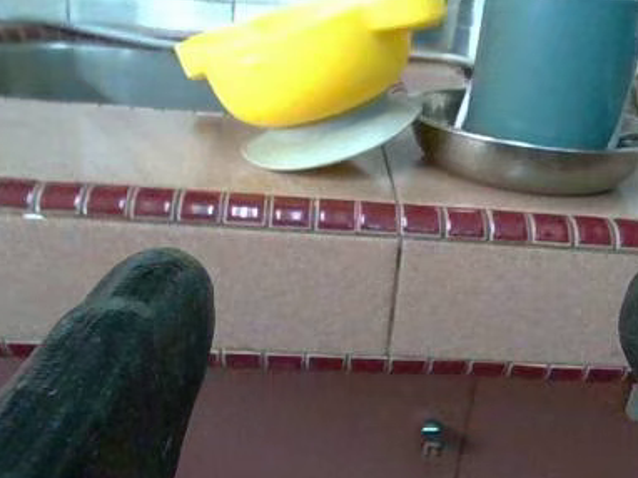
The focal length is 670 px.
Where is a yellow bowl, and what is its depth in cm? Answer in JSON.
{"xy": [294, 66], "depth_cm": 29.9}
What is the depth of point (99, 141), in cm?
35.5
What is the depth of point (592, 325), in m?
0.316
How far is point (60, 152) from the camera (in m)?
0.331
